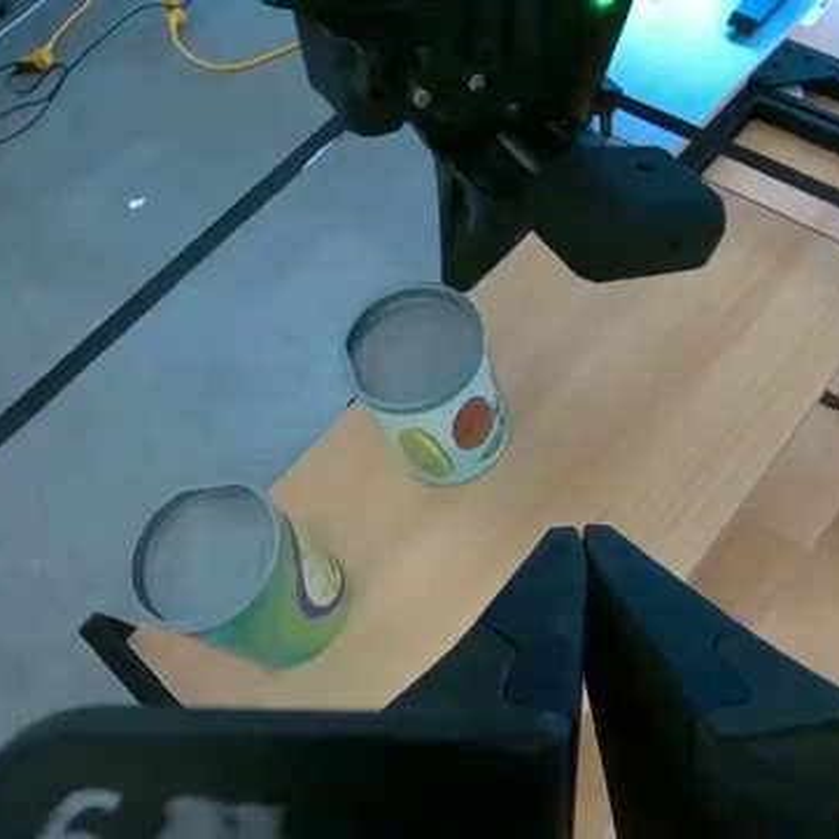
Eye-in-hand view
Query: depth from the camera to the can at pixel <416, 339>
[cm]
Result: 33.2 cm
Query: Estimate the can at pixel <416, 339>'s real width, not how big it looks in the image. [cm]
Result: 5.7 cm
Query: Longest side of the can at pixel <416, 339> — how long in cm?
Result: 9.5 cm
